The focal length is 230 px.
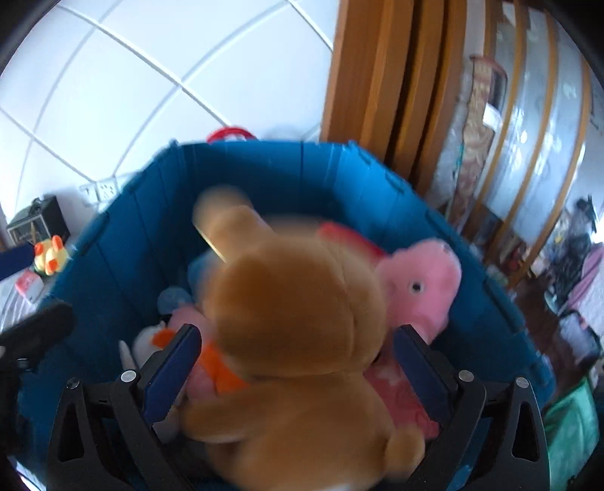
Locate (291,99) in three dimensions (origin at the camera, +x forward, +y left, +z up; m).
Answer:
(0.588, 0.018, 0.478)

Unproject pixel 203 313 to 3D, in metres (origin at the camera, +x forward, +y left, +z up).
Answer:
(0.252, 0.110, -0.065)

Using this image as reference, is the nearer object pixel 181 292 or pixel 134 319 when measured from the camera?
pixel 134 319

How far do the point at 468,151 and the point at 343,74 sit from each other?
2.135 ft

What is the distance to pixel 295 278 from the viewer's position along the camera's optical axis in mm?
108

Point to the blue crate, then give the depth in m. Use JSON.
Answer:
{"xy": [264, 169], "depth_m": 0.473}

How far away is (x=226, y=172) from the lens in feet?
1.51

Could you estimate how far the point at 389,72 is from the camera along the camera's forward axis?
46.6 cm

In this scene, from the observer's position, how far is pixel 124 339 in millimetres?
181

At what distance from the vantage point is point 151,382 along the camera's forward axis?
0.198 ft

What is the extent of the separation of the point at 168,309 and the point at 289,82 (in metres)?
0.67

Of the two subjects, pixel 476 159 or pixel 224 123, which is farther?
pixel 476 159

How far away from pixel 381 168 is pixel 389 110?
0.39 meters

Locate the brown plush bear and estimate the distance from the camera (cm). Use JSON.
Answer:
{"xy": [298, 340], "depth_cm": 10.4}

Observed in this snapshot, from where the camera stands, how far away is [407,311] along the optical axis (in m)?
0.17

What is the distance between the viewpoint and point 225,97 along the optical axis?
1.724ft

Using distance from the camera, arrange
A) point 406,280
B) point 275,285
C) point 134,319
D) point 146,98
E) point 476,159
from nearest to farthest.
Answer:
point 275,285 < point 406,280 < point 134,319 < point 146,98 < point 476,159

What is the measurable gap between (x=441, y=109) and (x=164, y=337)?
0.95 meters

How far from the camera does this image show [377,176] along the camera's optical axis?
0.35 metres
